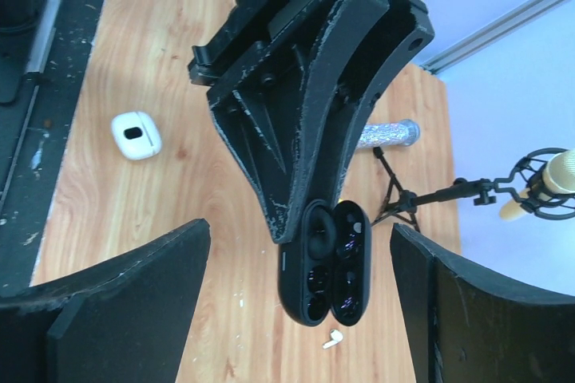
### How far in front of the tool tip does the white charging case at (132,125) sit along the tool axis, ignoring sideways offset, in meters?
0.209 meters

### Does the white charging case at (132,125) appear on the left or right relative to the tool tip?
left

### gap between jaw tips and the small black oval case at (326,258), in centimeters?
3.8 centimeters

